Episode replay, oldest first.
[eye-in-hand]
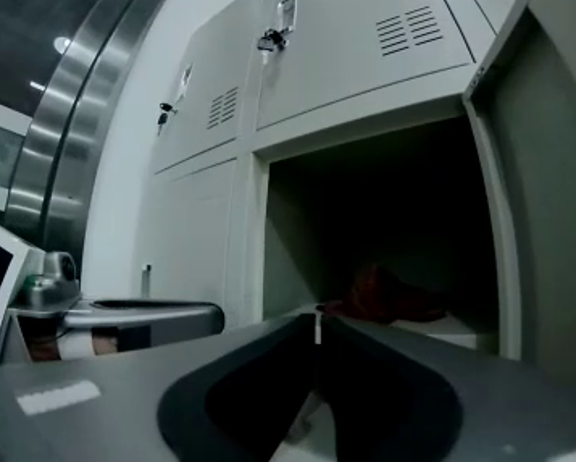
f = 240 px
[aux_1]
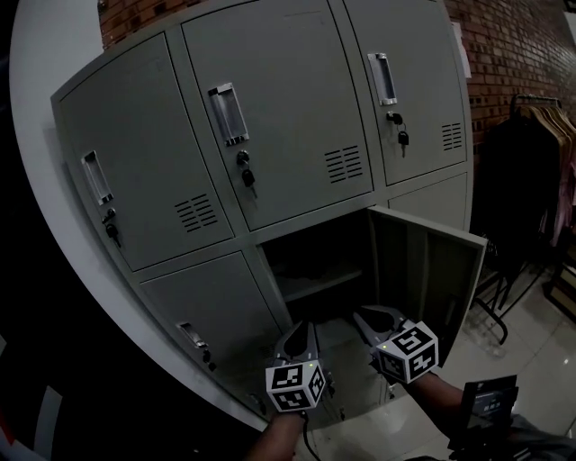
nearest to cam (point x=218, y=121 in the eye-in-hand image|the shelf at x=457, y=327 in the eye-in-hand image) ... the shelf at x=457, y=327 in the eye-in-hand image
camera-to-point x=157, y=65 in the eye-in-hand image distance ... 518mm
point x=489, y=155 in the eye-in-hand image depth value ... 142mm
